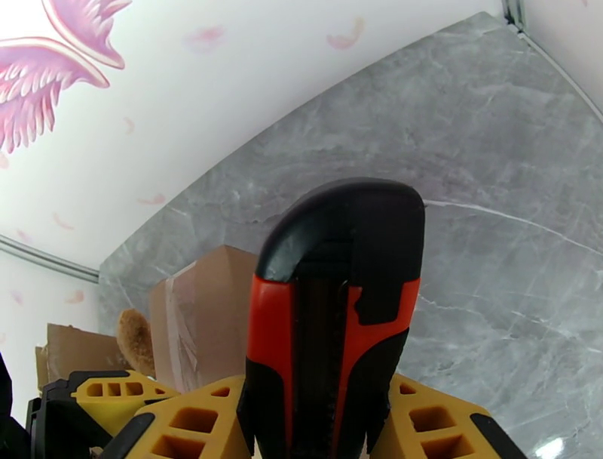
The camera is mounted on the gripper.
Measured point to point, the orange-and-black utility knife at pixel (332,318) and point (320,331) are 0.004m apart.
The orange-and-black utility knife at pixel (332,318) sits 0.069m from the camera.
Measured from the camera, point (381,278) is 0.064m away.
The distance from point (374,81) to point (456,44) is 0.153m.
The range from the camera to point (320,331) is 0.070m.
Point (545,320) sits 0.235m from the camera.
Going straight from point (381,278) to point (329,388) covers 0.032m.
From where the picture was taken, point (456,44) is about 0.386m away.
